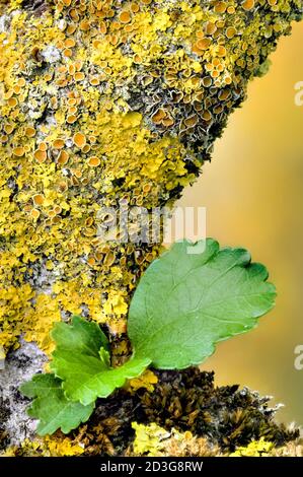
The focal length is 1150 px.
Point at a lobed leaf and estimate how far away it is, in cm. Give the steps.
Pixel: (196, 302)
Edge pixels: (131, 340), (261, 265)
Span in the image = √((261 - 131)² + (340 - 265)²) = 150 px
Actual span ≈ 2.9 cm
Depth = focal length · actual span / span in the image = 1150 · 2.9 / 150 = 22.2 cm
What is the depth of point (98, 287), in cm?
22.8
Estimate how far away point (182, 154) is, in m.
0.228
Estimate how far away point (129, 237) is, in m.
0.229
